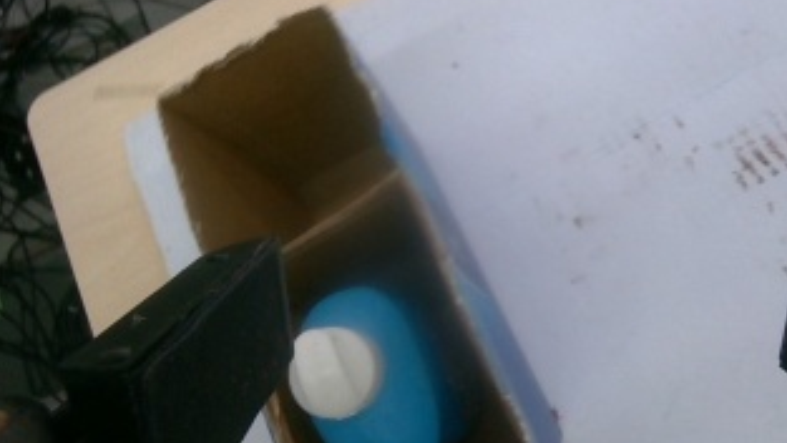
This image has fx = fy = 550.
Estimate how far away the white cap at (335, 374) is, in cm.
21.2
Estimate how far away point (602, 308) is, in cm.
37.6
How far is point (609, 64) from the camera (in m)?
0.411
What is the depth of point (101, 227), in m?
0.449
